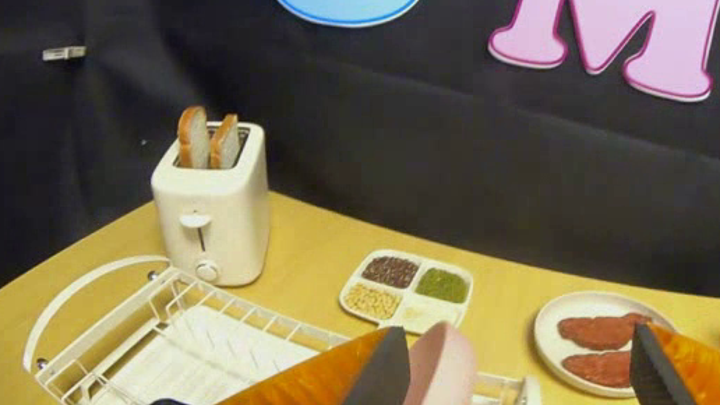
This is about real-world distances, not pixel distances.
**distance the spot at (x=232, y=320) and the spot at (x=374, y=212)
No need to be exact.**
14 inches

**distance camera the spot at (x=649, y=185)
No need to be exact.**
24 inches

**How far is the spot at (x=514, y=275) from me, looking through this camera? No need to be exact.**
24 inches

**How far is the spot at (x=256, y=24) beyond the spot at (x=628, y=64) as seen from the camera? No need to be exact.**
7 inches

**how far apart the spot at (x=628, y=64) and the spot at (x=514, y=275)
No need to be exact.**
16 inches

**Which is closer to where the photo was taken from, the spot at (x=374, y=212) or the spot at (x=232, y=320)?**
the spot at (x=232, y=320)

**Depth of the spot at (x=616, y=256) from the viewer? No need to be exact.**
27 inches

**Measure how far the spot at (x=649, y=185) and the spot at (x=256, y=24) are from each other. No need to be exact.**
29 inches

